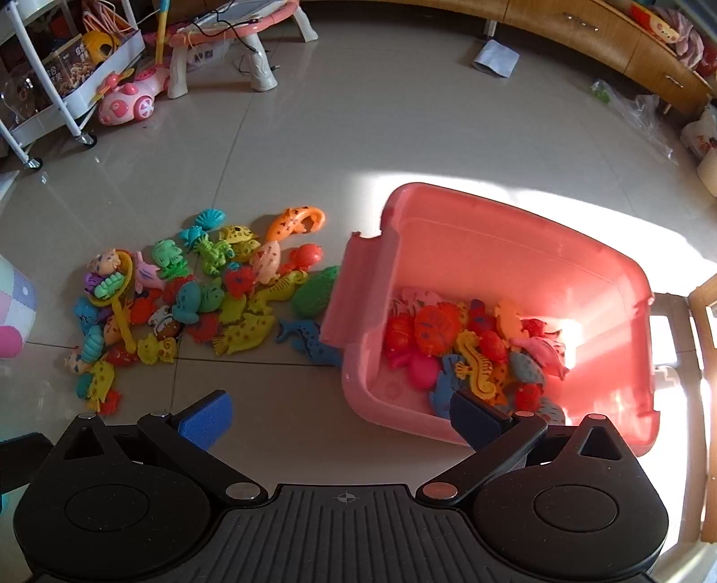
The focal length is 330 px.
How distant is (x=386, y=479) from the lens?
1.028 feet

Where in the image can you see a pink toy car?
(128, 105)

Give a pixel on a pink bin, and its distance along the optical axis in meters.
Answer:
(516, 242), 0.270 meters

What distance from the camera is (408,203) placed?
25.6 cm

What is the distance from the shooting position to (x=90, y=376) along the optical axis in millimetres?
337

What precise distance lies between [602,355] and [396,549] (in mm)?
350

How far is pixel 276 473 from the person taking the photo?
31.5 cm

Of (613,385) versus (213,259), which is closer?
(613,385)

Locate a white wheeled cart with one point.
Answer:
(49, 91)

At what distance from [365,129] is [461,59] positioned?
0.47m

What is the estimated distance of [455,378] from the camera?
31.8 cm

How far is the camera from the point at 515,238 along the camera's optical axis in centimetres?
26.7

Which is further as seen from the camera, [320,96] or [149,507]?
[320,96]

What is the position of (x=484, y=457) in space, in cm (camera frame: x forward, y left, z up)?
(6.9, -3.4, -3.4)

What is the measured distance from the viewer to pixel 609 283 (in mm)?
262

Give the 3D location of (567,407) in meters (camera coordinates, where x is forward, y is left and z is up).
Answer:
(0.305, -0.258, -0.106)

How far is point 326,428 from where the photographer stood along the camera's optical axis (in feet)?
1.10

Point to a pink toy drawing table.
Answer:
(242, 18)

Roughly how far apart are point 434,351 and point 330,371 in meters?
0.11

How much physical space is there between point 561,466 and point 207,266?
415mm

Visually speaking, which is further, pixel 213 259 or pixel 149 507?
pixel 213 259
